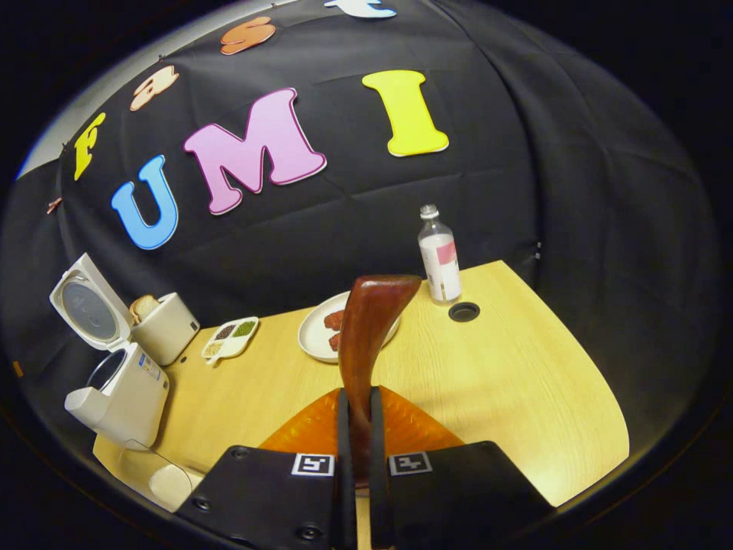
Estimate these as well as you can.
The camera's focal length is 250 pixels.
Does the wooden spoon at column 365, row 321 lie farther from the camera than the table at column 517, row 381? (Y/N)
N
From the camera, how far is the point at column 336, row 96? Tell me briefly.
It's roughly 439 millimeters from the lens.
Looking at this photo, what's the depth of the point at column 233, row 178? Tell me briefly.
Approximately 525 millimeters.
